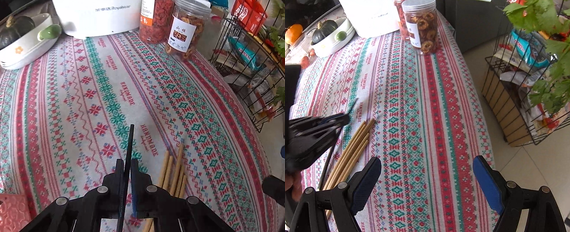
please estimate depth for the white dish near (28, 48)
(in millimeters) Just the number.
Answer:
164
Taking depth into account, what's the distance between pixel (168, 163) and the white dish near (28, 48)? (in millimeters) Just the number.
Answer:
317
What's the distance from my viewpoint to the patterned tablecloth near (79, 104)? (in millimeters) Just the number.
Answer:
171
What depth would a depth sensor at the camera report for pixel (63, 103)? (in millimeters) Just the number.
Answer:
168
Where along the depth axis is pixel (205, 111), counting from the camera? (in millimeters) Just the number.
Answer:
189
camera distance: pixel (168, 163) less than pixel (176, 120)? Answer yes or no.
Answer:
yes
